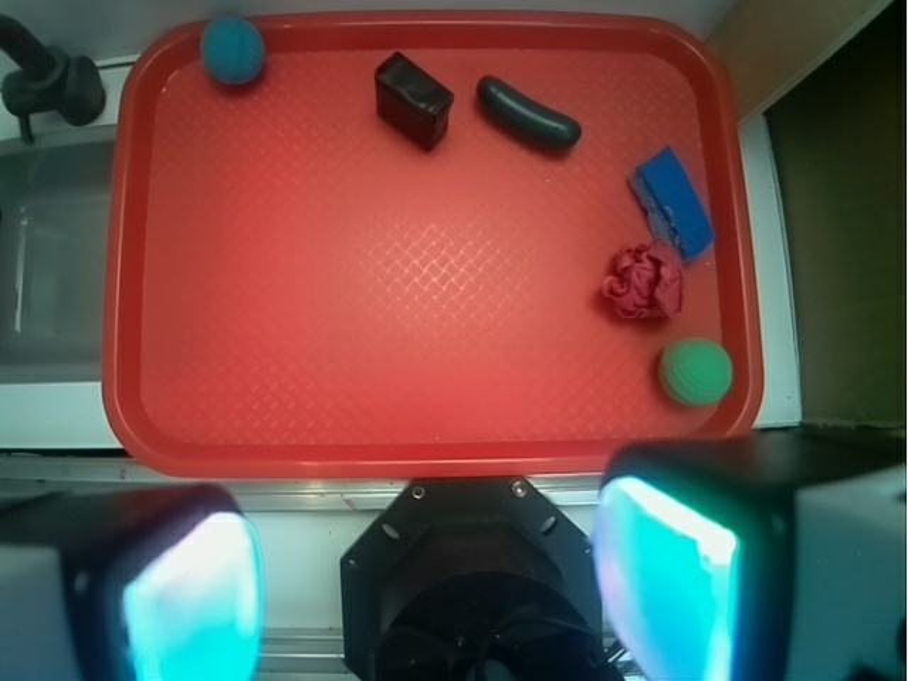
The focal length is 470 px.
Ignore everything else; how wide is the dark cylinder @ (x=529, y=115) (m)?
That'd be about 0.024 meters.
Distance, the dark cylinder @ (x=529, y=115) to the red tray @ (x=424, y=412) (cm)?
Estimated: 20.3 centimeters.
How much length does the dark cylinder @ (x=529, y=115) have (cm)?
around 7.3 centimeters
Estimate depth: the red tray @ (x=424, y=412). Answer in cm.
Close to 29.6 centimeters.
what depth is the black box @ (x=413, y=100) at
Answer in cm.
Close to 27.5 centimeters.
